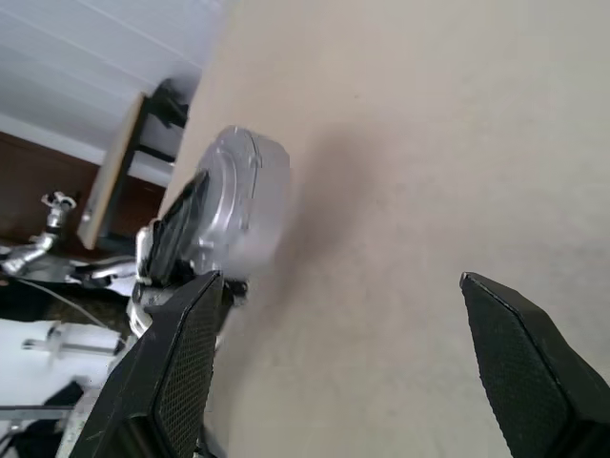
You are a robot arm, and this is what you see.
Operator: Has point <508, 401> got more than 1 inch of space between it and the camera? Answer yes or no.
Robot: yes
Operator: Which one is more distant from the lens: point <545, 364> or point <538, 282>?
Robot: The farther one is point <538, 282>.
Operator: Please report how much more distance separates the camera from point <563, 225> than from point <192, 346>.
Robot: Depth difference is 2.6 inches.
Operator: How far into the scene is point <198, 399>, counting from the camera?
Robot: About 3.1 inches from the camera.
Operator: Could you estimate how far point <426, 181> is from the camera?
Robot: It's roughly 8.1 inches from the lens.
